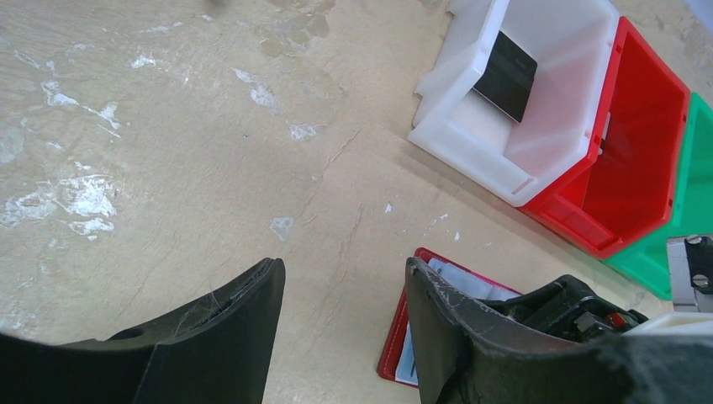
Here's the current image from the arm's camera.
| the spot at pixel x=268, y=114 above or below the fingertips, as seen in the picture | Above |
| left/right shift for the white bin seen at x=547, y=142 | Right 16.1 centimetres |
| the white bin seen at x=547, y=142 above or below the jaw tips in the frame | Above |
